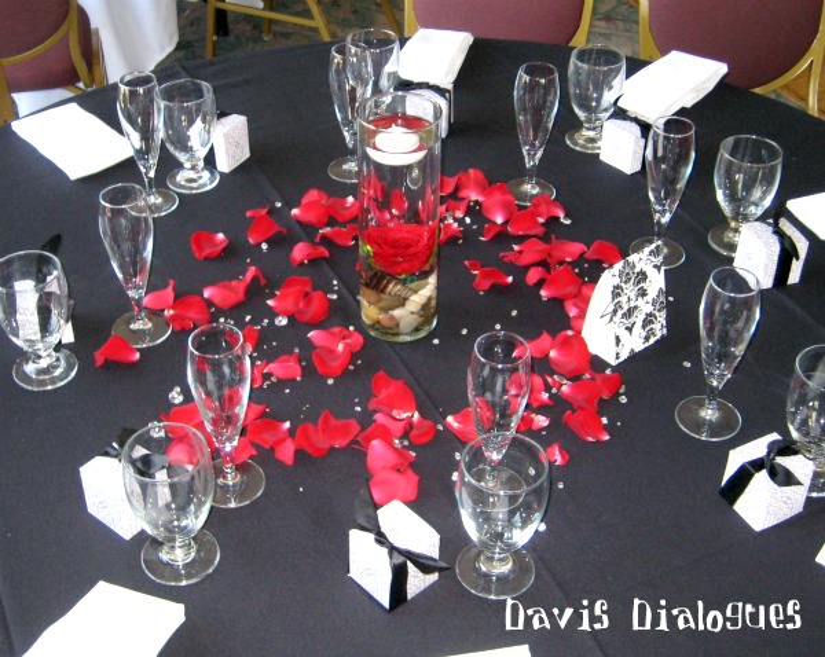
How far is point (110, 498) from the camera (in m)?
1.19
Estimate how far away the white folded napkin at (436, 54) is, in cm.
201.8
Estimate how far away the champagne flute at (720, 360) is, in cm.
134.7
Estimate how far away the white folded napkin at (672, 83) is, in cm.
198.0
